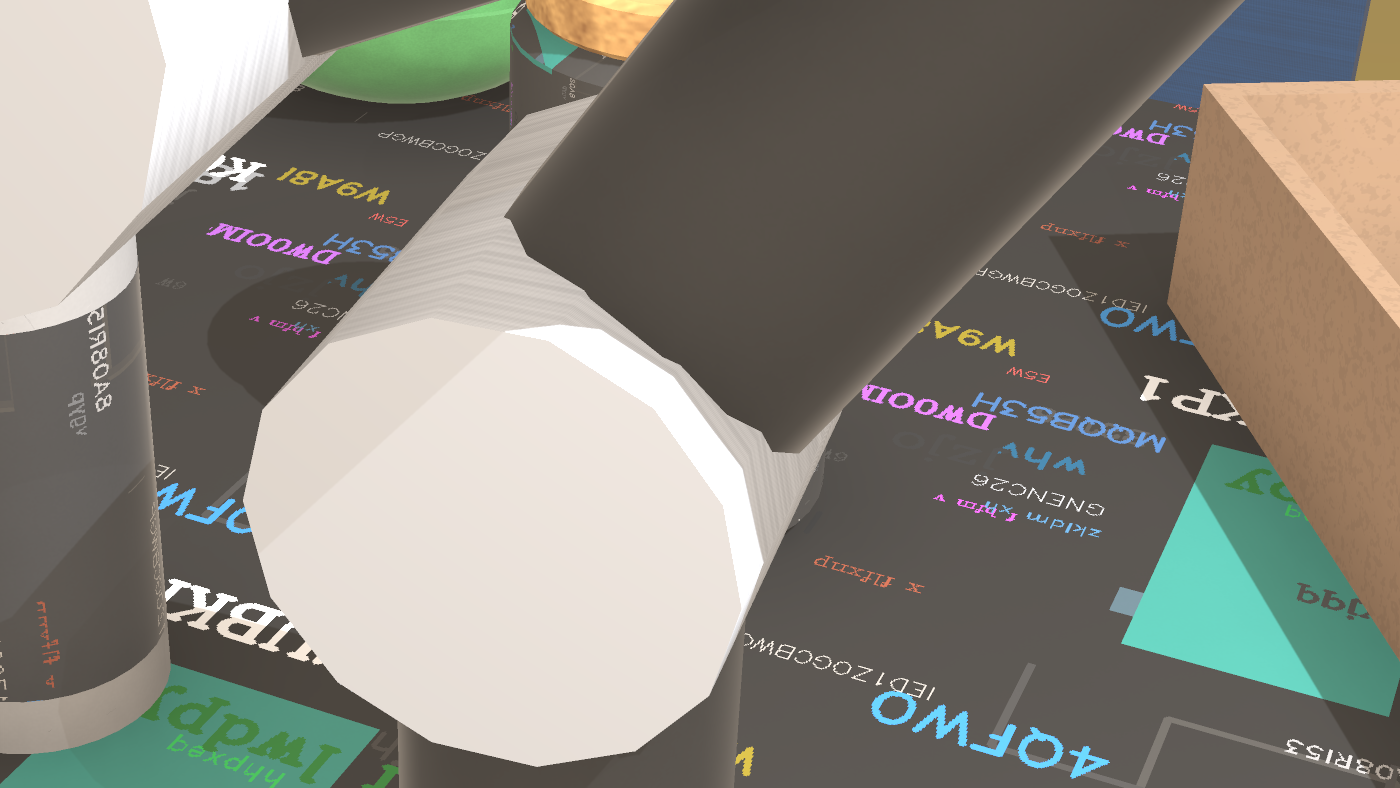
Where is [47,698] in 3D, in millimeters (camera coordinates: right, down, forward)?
(-147, 69, 548)

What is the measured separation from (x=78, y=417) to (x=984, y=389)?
293 millimetres

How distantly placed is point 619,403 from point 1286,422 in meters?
0.37

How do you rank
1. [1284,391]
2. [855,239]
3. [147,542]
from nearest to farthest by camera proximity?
[855,239] → [147,542] → [1284,391]

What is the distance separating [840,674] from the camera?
23.39 inches

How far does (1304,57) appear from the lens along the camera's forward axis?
2337 millimetres

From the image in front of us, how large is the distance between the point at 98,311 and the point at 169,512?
13.9 centimetres

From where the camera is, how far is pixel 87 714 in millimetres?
555

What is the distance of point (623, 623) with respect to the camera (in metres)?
0.37

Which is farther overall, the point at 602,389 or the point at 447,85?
the point at 447,85

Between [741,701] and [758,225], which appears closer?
[758,225]

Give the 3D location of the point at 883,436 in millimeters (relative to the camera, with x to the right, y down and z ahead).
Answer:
(52, 12, 690)

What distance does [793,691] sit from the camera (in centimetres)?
58.8

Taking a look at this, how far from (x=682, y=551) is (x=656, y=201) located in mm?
51

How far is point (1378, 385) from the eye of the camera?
61.5 cm

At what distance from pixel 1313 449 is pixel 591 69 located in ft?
0.76

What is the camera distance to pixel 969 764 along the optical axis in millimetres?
567

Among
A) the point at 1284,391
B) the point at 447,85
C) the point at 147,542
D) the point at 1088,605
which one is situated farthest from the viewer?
the point at 447,85

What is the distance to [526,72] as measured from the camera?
57.8 cm

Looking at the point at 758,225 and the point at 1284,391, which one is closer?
the point at 758,225

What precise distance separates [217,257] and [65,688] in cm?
24.1

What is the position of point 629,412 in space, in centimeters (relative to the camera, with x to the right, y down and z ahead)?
(-1.0, 0.3, 34.7)

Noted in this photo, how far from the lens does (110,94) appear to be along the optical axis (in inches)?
9.88
